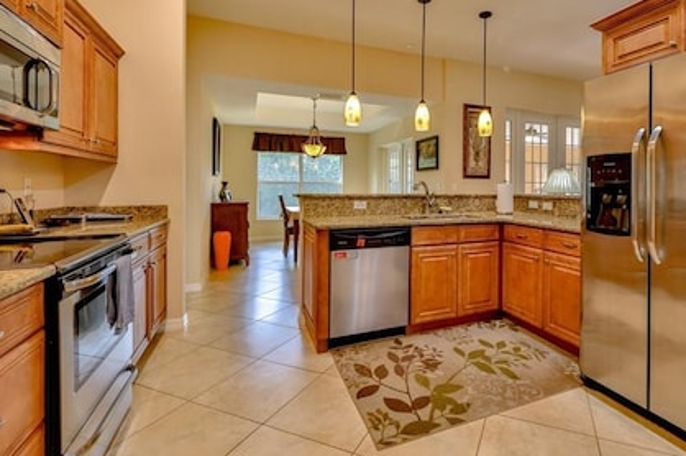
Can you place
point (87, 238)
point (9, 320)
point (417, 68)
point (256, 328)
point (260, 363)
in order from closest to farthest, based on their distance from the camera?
point (9, 320)
point (87, 238)
point (260, 363)
point (256, 328)
point (417, 68)

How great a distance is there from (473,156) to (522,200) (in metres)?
1.56

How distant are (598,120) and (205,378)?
109 inches

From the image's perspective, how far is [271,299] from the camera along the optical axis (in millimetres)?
4274

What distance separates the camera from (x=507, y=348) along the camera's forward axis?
2.75 m

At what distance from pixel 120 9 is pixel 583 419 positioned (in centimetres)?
407

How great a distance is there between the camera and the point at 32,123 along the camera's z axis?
79.4 inches

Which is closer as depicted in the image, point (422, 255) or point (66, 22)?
point (66, 22)

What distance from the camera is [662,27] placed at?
1.71 metres

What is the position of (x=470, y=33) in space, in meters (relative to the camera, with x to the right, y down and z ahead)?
(1.46, -2.21, 4.03)

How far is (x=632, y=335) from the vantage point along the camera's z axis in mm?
1852

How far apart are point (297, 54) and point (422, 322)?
3.20 metres

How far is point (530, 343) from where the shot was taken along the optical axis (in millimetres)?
2810

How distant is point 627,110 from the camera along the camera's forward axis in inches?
69.3

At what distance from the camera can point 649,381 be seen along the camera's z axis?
70.4 inches

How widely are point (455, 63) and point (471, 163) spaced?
138cm

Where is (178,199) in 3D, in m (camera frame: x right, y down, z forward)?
(-1.27, -0.26, 3.39)

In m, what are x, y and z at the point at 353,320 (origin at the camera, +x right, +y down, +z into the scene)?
(0.12, 0.66, 2.96)

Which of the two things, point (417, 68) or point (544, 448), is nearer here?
point (544, 448)

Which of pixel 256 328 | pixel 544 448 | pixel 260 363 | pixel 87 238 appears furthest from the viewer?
pixel 256 328

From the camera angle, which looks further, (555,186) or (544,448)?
(555,186)

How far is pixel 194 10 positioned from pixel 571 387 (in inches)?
180

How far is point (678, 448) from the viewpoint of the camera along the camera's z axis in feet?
5.40
